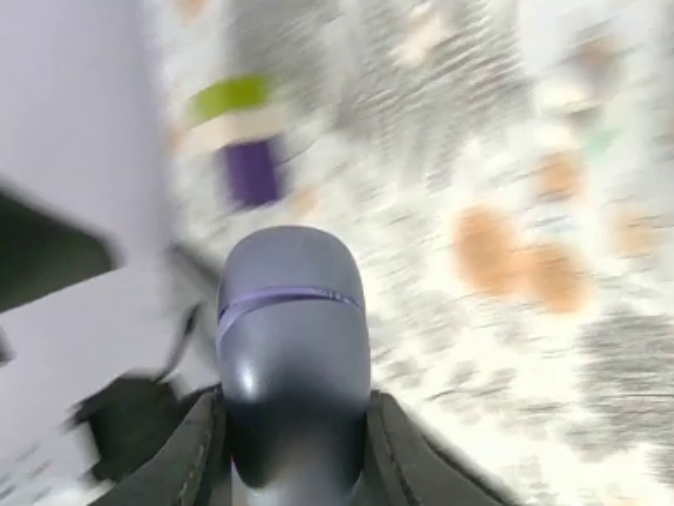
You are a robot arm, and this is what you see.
Q: What is the Euclidean distance between the spot at pixel (79, 234) and the spot at pixel (126, 446)?
(A) 10.7 inches (B) 21.7 inches
A: A
Q: Of the spot at pixel (26, 299) and the spot at pixel (96, 91), which lies nearer to the camera?
(A) the spot at pixel (26, 299) (B) the spot at pixel (96, 91)
A: A
Q: which is nearer, the spot at pixel (115, 215) or the spot at pixel (661, 426)
(A) the spot at pixel (661, 426) (B) the spot at pixel (115, 215)
A: A
Q: What's the z-distance of the spot at pixel (126, 446) from the camera?
(A) 10.9 inches (B) 19.6 inches
A: B
Q: Tell me the distance from the viewpoint to the spot at pixel (383, 237).
(A) 15.4 inches (B) 31.5 inches
A: A
Q: Distance of the spot at pixel (79, 234) from the lens?
(A) 10.7 inches (B) 5.7 inches
A: A
Q: Can you estimate how far the spot at pixel (383, 237) is from the spot at pixel (661, 426)?
(A) 6.9 inches (B) 3.7 inches
A: A
